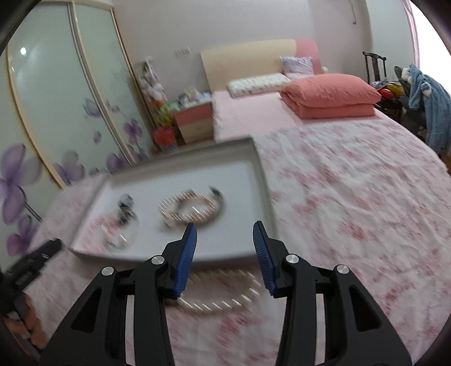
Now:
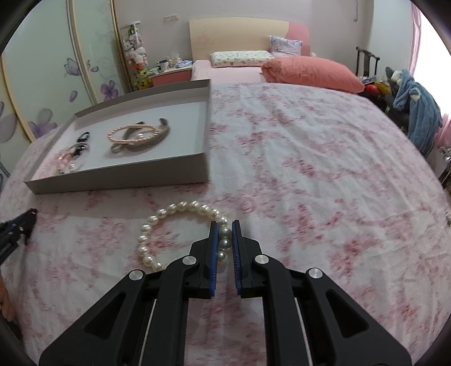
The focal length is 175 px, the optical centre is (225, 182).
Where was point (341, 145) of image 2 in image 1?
[382, 195]
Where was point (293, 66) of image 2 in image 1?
[312, 88]
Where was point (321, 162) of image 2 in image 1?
[367, 220]
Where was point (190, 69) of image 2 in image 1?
[211, 103]
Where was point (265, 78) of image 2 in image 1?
[286, 104]
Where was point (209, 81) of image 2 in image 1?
[251, 138]
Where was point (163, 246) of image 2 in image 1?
[247, 323]
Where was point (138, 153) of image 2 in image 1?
[197, 229]
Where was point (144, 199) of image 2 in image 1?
[218, 282]
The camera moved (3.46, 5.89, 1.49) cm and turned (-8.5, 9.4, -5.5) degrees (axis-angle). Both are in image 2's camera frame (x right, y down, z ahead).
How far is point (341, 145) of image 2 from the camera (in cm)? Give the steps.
Match in image 1: (382, 195)
Lens distortion: too large to triangulate
Estimated depth ≈ 18.9 cm
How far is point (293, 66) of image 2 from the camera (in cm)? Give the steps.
Match in image 1: (312, 88)
Lens distortion: too large to triangulate
Estimated depth ≈ 86.1 cm
